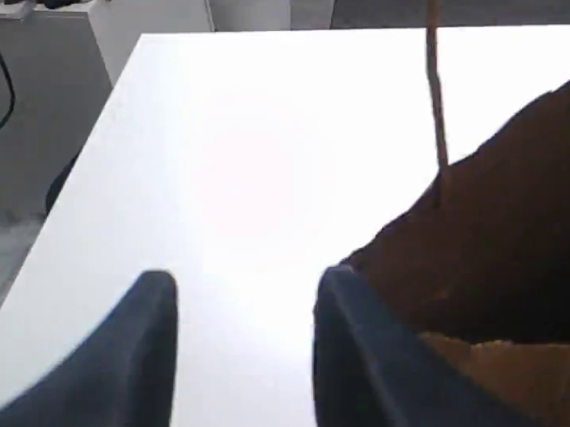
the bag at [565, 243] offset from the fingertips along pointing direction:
17.6 cm.
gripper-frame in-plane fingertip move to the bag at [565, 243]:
Right 14.4 cm; down 7.7 cm.
